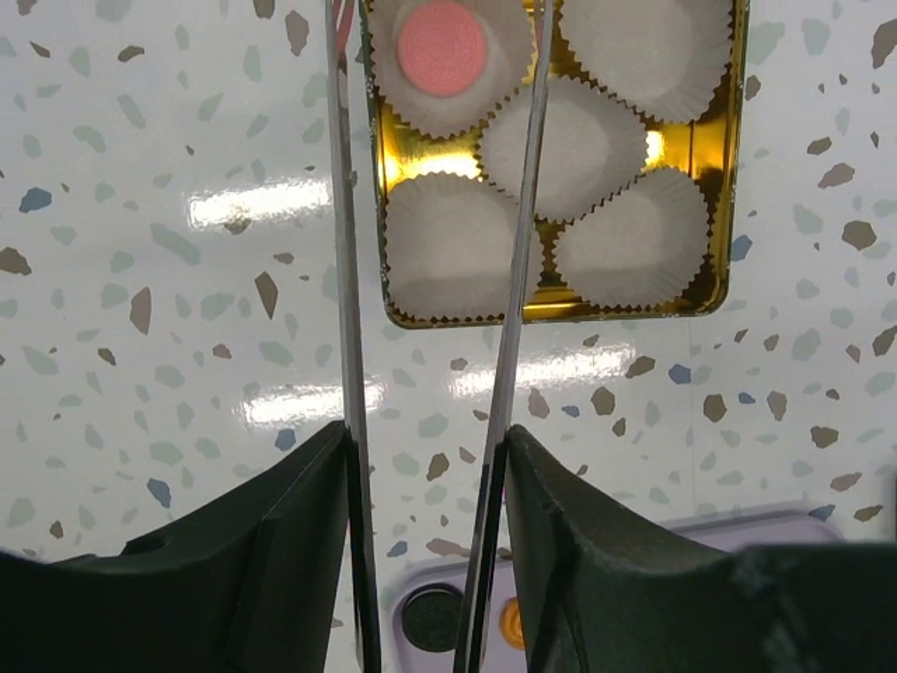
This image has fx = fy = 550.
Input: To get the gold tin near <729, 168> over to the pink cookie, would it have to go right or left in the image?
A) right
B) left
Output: B
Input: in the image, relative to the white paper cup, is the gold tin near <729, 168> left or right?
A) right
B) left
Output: A
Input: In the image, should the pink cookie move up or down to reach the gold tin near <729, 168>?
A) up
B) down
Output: B
